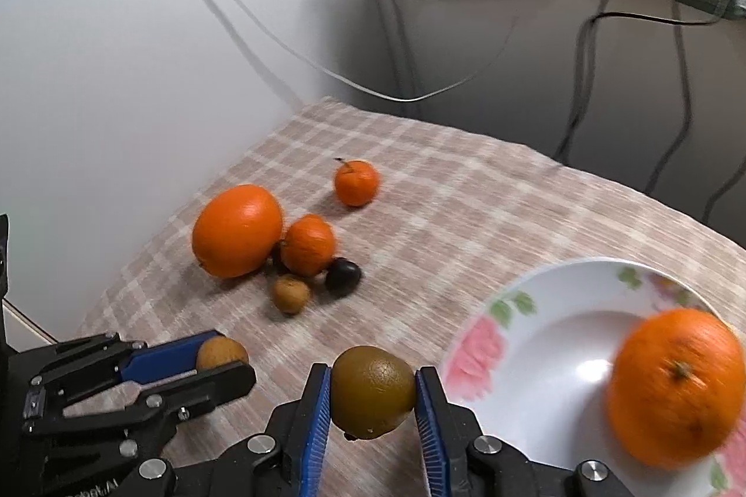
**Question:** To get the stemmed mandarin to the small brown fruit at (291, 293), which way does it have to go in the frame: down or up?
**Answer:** Down

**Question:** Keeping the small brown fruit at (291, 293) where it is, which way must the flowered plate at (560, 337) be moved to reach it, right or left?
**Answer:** Left

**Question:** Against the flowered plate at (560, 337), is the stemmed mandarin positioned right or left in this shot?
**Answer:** Left

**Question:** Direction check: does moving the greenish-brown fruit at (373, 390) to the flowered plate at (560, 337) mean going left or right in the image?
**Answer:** Right

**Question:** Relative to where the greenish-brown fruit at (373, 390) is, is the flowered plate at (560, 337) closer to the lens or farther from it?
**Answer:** Farther

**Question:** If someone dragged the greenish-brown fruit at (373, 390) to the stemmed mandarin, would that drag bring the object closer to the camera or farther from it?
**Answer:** Farther

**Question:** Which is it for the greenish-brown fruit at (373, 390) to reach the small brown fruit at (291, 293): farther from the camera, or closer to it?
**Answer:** Farther

